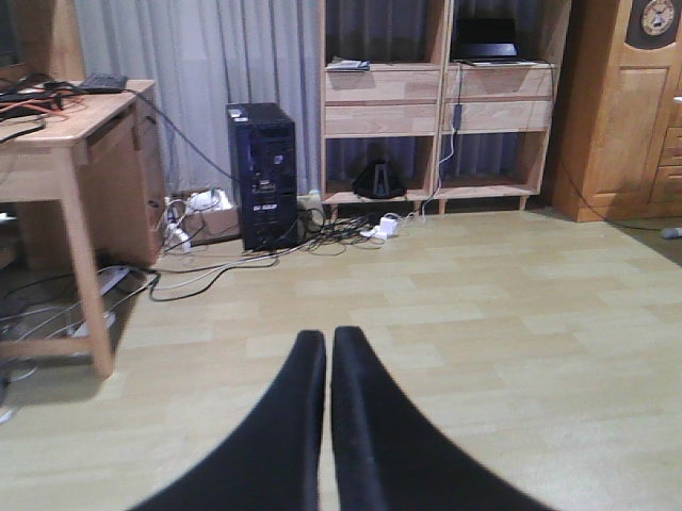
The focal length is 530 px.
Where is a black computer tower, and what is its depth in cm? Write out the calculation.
Location: (261, 132)
Endpoints: (236, 178), (295, 173)
Span in pixels = sqrt((295 - 236)**2 + (178 - 173)**2) = 59 px
Physical span ~ 25.3 cm
Distance = focal length * physical span / span in pixels = 530 * 25.3 / 59 = 227.3 cm
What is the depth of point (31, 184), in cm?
134.8
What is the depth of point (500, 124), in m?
2.597
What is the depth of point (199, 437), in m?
1.342
